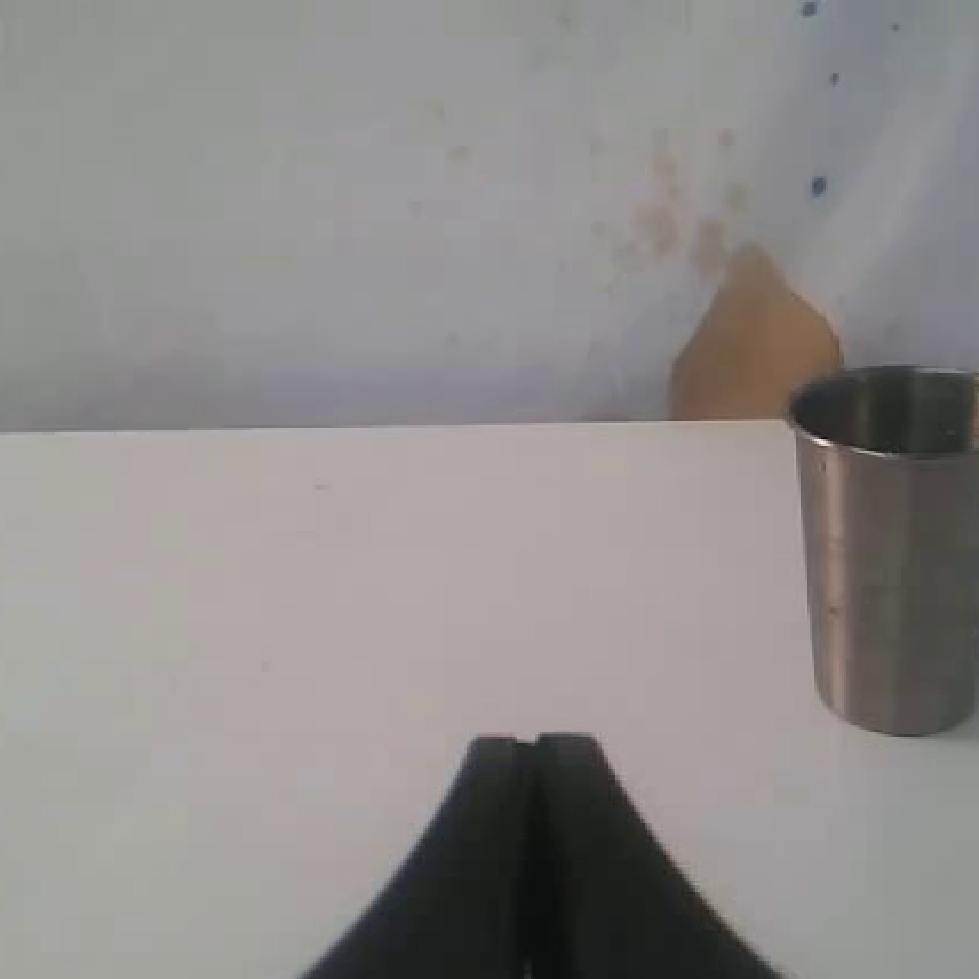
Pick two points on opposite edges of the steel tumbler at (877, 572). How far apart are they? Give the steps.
Actual size ≈ 13.8 cm
Edges: (841, 716), (928, 370)
Size in pixels = sqrt((928 - 841)^2 + (716 - 370)^2) = 357 px
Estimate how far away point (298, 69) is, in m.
0.690
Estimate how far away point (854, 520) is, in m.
0.392
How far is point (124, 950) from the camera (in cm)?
36.1
